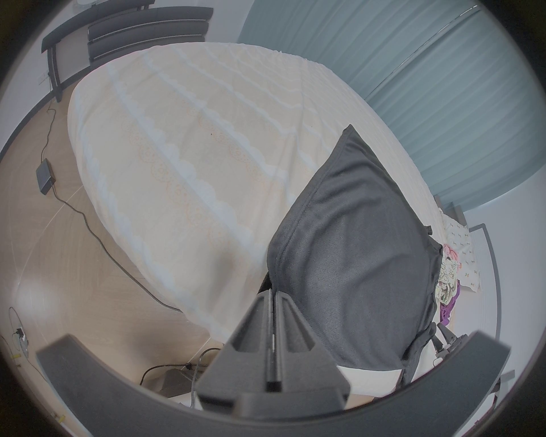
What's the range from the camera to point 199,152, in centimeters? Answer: ~13.7 centimeters
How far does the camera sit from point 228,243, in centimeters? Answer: ~12.3 centimeters
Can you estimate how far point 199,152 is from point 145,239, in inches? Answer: ~3.8 inches
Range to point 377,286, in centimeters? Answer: ~17.1 centimeters
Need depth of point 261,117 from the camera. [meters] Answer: ~0.197 meters
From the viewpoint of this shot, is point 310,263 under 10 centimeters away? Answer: no
